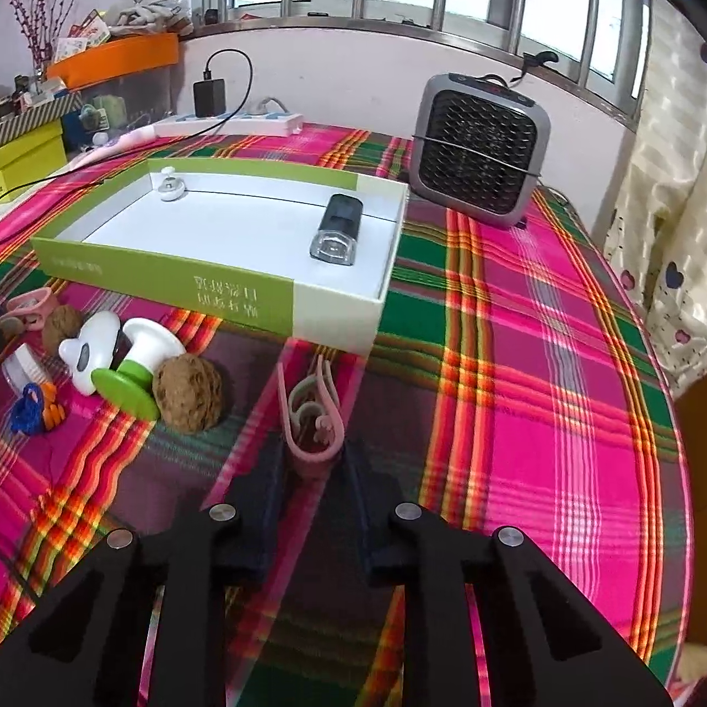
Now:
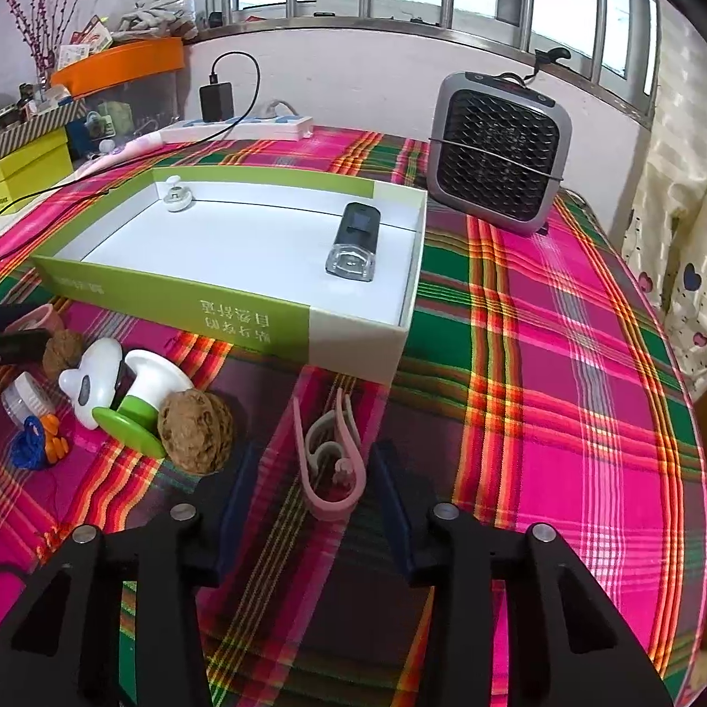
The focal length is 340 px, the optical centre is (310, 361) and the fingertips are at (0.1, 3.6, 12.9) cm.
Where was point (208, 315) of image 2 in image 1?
[200, 291]
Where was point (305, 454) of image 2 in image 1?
[288, 412]
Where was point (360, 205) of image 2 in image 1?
[344, 197]
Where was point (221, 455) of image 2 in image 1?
[211, 413]
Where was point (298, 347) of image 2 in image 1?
[283, 319]
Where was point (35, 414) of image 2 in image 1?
[34, 382]
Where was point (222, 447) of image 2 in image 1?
[212, 405]
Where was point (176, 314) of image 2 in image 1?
[170, 291]
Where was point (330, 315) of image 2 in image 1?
[312, 288]
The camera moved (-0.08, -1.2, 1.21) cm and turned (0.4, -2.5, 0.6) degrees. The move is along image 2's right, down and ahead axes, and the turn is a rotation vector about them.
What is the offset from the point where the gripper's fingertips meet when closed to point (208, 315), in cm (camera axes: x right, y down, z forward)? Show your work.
In image 1: (200, 291)
Lens distortion: too large to triangulate
Depth by eye ≈ 14.8 cm
Right of the camera ≈ -4.6 cm
Down from the camera ≈ -2.1 cm
From the fingertips = (right, down, depth) - fingertips = (-4.6, -2.1, 14.8) - (0.1, 3.6, 12.9) = (-4.7, -5.7, 1.9) cm
Between the fingers? no
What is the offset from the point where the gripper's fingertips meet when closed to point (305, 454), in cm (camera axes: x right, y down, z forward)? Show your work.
In image 1: (288, 412)
Lens distortion: small
With the camera's turn undone = (288, 412) rotated by (-0.4, 2.5, -0.6) degrees = (303, 414)
Disparity in y = 414 - 454 = -40 px
Pixels from centre = 414 - 361 = 53 px
Depth = (focal length · move down - pixels from centre · move ahead) / disparity = (340 · (-1.2) - 53 · 1.21) / (-40) = (-408 - 64.13) / (-40) = -472.13 / (-40) = 11.8 cm
Right of the camera = (x - centre x) · depth / focal length = (305 - 310) · 11.8 / 340 = -0.2 cm
Down from the camera = (y - centre y) · depth / focal length = (454 - 361) · 11.8 / 340 = 3.2 cm
From the fingertips = (right, down, depth) - fingertips = (-0.2, 3.2, 11.8) - (0.1, 3.6, 12.9) = (-0.3, -0.4, -1.1) cm
Between the fingers? yes
